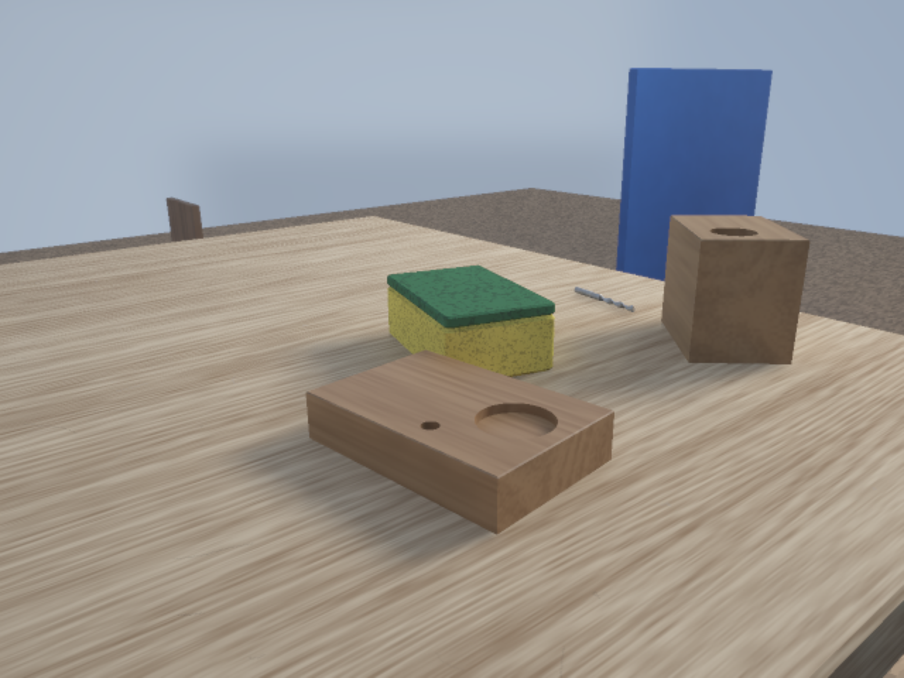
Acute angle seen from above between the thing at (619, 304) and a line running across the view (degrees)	60
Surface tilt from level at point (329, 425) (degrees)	90
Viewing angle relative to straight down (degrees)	71
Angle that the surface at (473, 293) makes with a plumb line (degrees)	90
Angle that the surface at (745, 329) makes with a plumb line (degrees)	0
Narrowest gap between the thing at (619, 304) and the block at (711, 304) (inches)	1
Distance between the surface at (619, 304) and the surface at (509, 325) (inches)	6
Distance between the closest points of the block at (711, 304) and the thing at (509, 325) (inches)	3
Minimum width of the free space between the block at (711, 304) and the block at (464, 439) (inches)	5
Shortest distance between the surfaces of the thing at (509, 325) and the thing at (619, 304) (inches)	4
